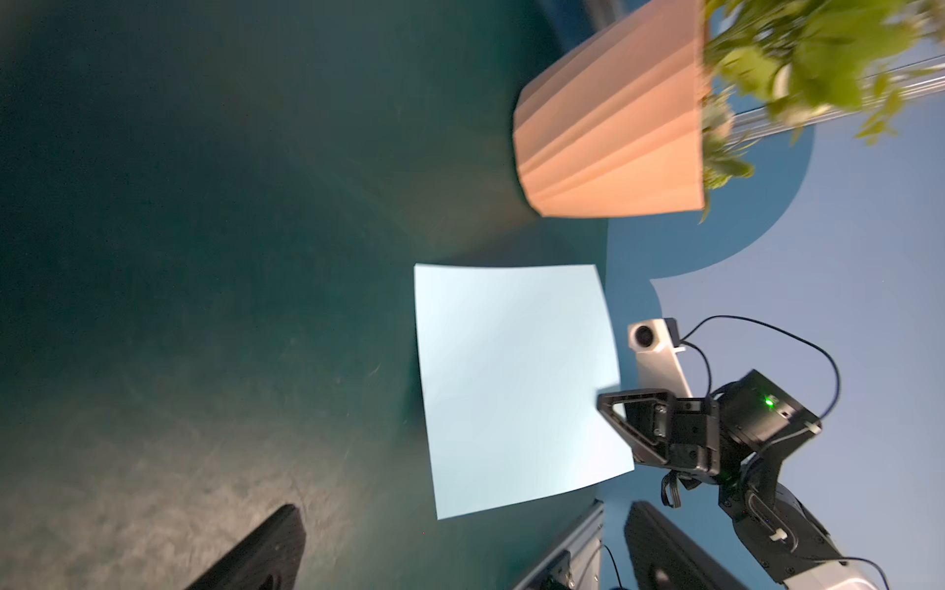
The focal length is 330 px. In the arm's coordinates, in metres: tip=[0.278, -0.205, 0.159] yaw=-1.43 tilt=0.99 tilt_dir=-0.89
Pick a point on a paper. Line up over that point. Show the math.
Paper: at (513, 328)
Going straight down, the gripper lands at: (255, 402)
Error right in the picture ≈ 0.190 m
Error up in the picture ≈ 0.030 m
Picture right, in the arm's axes = (cos(yaw), sin(yaw)) = (cos(-1.43), sin(-1.43)) = (0.140, -0.990)
Picture up, in the arm's axes = (-sin(yaw), cos(yaw)) = (0.990, 0.140)
Move = error right × picture right + error up × picture up = 0.190 × (0.140, -0.990) + 0.030 × (0.990, 0.140) = (0.056, -0.184) m
Goal = tip + move = (0.278, -0.205) + (0.056, -0.184) = (0.334, -0.389) m
Length of the move = √(0.056² + (-0.184)²) = 0.192 m
Lined up already (within 0.02 m)? 0.192 ≥ 0.02, so no
